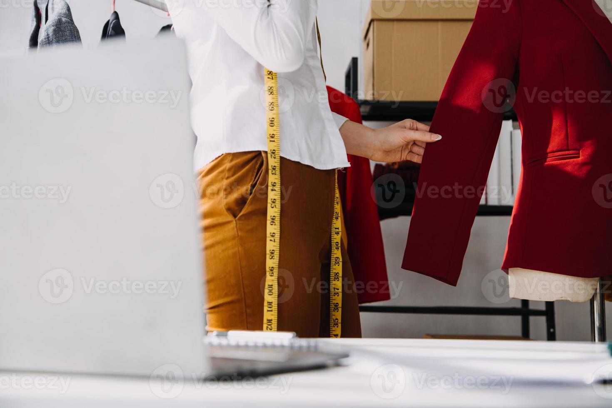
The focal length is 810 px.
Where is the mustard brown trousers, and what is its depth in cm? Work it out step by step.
Location: (247, 246)
Endpoints: (230, 153), (308, 336)
Apparent span = √((308 - 230)² + (336 - 153)²) = 199 px
Actual span ≈ 29.3 cm
Distance from the camera = focal length × actual span / apparent span = 810 × 29.3 / 199 = 119.3 cm
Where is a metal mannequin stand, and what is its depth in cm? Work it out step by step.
Location: (598, 315)
Endpoints: (597, 342), (600, 279)
Apparent span = √((600 - 597)² + (342 - 279)²) = 63 px
Actual span ≈ 11.0 cm
Distance from the camera = focal length × actual span / apparent span = 810 × 11.0 / 63 = 141.4 cm
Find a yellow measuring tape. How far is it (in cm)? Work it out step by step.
Location: (276, 223)
Endpoints: (265, 69), (333, 337)
Apparent span = √((333 - 265)² + (337 - 69)²) = 276 px
Actual span ≈ 41.0 cm
Distance from the camera = focal length × actual span / apparent span = 810 × 41.0 / 276 = 120.3 cm
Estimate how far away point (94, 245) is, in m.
0.761
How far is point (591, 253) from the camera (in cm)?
132.8
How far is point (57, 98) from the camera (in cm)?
77.5
